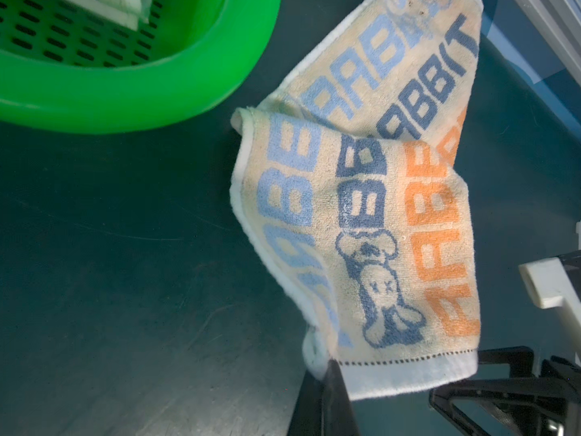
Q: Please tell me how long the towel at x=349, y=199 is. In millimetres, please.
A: 272 mm.
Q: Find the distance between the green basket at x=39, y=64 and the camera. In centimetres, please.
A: 7.7 cm.
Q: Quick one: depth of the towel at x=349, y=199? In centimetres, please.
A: 19.9 cm.
